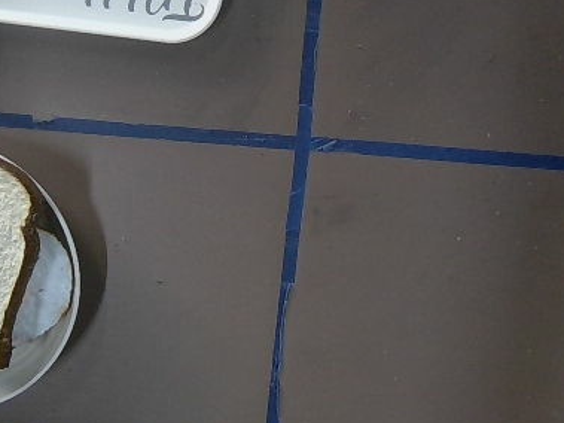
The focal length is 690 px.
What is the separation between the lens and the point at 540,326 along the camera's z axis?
1.702 feet

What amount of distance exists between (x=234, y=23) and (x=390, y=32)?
0.106 metres

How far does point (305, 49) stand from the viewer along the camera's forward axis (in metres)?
0.473

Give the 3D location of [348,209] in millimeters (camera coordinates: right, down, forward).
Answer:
(47, -2, 495)

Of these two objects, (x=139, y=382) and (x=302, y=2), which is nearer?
(x=302, y=2)

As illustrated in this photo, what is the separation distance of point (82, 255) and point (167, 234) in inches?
2.53

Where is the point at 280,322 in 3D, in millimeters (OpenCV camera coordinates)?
(-1, 81, 508)

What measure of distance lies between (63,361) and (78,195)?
12.6cm

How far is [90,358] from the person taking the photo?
50.7cm

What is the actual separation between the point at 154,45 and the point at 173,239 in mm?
136

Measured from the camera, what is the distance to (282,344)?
20.12 inches

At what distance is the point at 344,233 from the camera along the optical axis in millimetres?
498

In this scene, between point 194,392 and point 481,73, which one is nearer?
point 481,73

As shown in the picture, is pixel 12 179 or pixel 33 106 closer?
pixel 12 179

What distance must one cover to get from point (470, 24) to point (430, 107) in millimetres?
61

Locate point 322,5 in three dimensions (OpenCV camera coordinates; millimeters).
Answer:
(27, -139, 469)

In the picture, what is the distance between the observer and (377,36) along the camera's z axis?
0.474m

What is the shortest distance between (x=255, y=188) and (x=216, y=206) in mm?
30

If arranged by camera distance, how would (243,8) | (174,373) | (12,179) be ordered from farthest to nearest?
(174,373) > (243,8) > (12,179)

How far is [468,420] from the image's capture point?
1.736 feet

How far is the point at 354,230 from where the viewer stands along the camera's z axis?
0.498 m

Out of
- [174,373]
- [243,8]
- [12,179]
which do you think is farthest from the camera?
[174,373]

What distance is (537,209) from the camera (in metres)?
0.503
